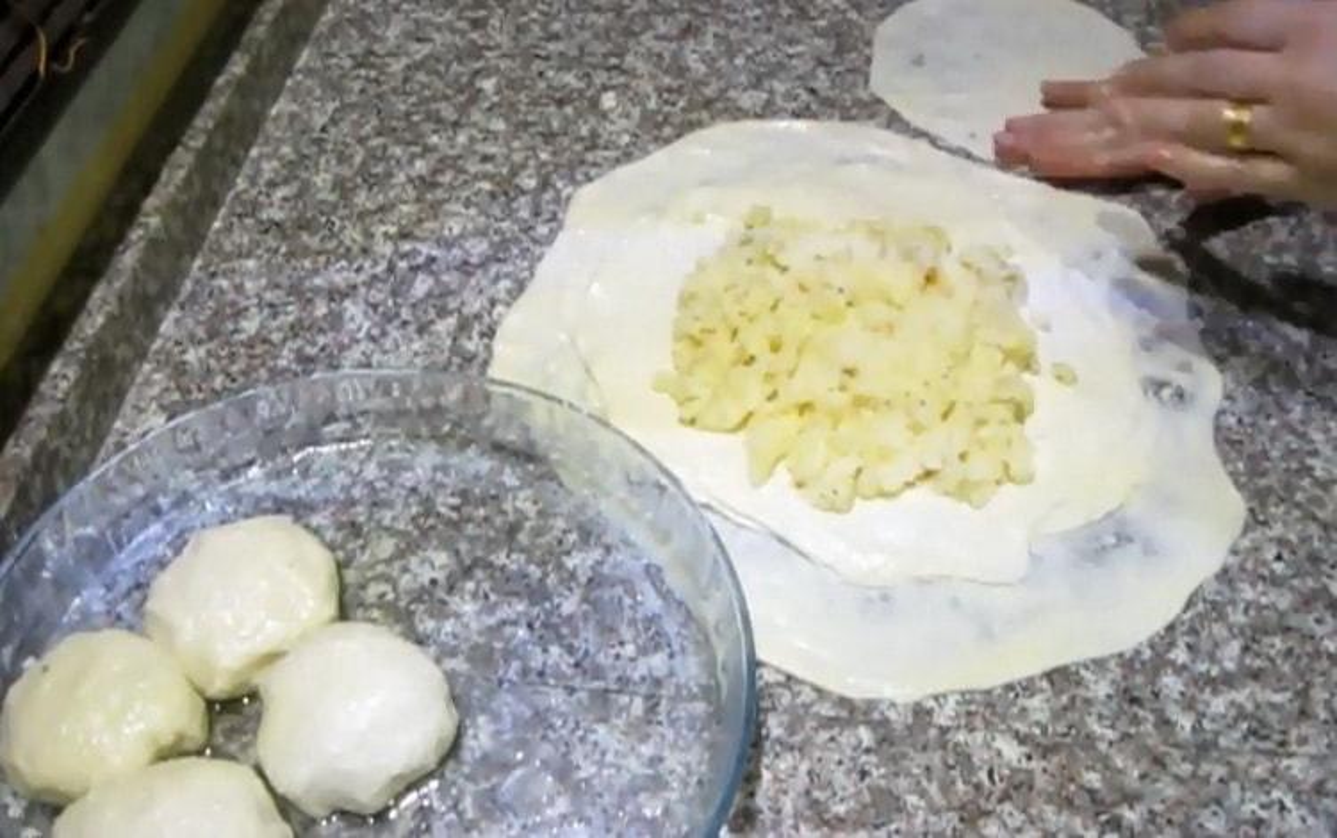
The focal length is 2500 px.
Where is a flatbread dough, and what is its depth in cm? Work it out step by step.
Pixel: (819, 560)
Endpoints: (567, 229), (1204, 576)
Size in the image = √((1204 - 567)² + (576 - 229)²) = 725 px
Physical size ≈ 28.3 cm
Distance from the camera = focal length × physical size / size in the image = 2500 × 28.3 / 725 = 97.6 cm
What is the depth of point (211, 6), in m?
1.095
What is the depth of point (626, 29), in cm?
118.0
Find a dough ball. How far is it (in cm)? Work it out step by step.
Pixel: (352, 719)
Endpoints: (266, 774), (435, 665)
Size in the image = √((435 - 266)² + (774 - 665)²) = 201 px
Physical size ≈ 6.9 cm
Distance from the camera = focal length × physical size / size in the image = 2500 × 6.9 / 201 = 85.8 cm
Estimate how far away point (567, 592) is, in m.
0.927
